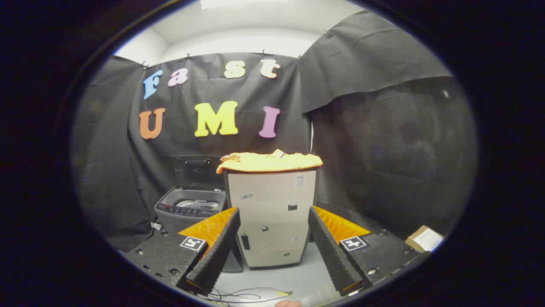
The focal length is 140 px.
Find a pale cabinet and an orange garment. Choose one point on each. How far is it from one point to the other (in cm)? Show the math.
Pale cabinet: at (272, 217), depth ≈ 54.7 cm
Orange garment: at (269, 162), depth ≈ 53.4 cm
Gap in the image plane ≈ 28.3 cm
Depth gap = 54.7 - 53.4 = 1.3 cm
Total distance = sqrt(gap in the image plane^2 + depth gap^2) = sqrt(28.3^2 + 1.3^2) = 28.3 cm
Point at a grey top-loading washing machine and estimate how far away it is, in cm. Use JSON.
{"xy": [189, 209], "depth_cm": 51.9}
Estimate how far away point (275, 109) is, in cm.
109.6
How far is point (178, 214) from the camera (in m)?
0.449
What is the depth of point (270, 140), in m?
1.138
